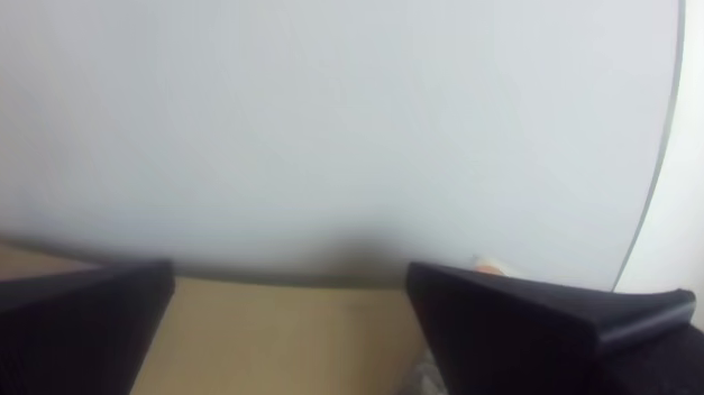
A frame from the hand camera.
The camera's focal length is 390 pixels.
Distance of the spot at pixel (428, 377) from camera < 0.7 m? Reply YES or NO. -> YES
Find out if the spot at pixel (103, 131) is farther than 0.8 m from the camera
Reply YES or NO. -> NO
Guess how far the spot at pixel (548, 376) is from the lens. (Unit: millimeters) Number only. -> 56
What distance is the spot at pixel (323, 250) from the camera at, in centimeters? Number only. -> 70.9
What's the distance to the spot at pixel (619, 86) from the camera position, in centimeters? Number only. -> 53.4
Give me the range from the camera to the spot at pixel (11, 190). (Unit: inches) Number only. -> 26.7
